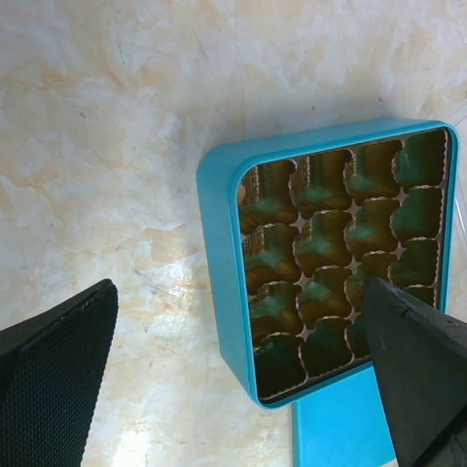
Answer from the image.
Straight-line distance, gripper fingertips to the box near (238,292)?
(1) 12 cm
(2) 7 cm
1

